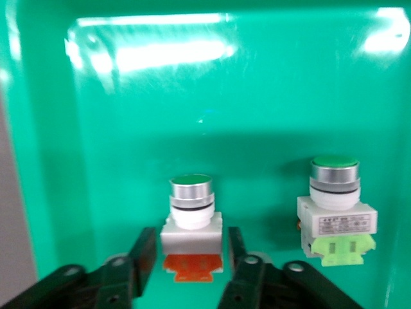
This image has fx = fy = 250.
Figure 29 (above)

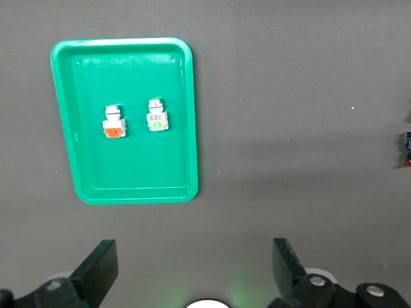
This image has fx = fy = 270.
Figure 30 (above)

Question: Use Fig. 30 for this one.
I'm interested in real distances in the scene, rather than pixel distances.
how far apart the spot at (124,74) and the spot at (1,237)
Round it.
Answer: 49 centimetres

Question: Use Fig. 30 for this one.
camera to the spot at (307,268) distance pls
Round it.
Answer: 66 centimetres

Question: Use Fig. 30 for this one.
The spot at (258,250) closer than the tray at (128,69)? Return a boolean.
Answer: false

